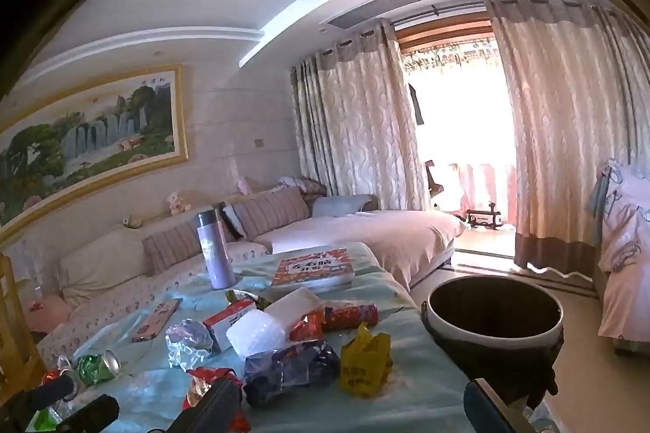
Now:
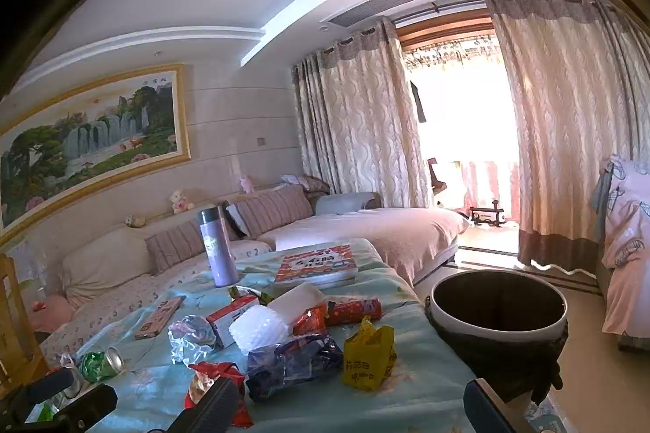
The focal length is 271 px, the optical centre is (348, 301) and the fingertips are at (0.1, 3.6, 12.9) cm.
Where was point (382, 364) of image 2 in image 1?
[379, 371]
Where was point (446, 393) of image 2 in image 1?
[441, 400]
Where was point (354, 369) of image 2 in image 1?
[351, 376]
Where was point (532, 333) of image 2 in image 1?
[528, 340]
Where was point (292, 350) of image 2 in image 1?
[289, 356]
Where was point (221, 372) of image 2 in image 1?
[219, 377]
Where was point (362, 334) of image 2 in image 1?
[359, 340]
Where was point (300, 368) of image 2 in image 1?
[297, 374]
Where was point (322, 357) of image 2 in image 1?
[319, 363]
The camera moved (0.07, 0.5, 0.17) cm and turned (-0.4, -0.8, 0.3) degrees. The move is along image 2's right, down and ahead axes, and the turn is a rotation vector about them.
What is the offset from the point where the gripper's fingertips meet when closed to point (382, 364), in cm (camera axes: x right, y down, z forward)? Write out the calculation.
In image 1: (379, 371)
Lens distortion: small
With the camera's turn undone = (379, 371) rotated by (0.4, 0.8, -0.3) degrees = (383, 369)
Parallax in y = 369 - 364 = 5 px, too small to triangulate
Estimated depth ≈ 24.4 cm
Right of the camera ≈ 3.2 cm
Down from the camera ≈ 5.9 cm
Offset = (right, down, depth) - fingertips = (3.2, 5.9, 24.4) - (0.1, 3.6, 12.9) = (3.1, 2.3, 11.5) cm
Between the fingers? no
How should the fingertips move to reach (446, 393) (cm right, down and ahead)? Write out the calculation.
In image 1: (441, 400)
Lens distortion: small
With the camera's turn undone = (441, 400) rotated by (0.4, 0.8, -0.3) degrees = (446, 398)
Parallax in y = 398 - 393 = 5 px, too small to triangulate
Estimated depth ≈ 22.2 cm
Right of the camera ≈ 8.7 cm
Down from the camera ≈ 8.2 cm
Offset = (right, down, depth) - fingertips = (8.7, 8.2, 22.2) - (0.1, 3.6, 12.9) = (8.6, 4.6, 9.3) cm
Between the fingers? no
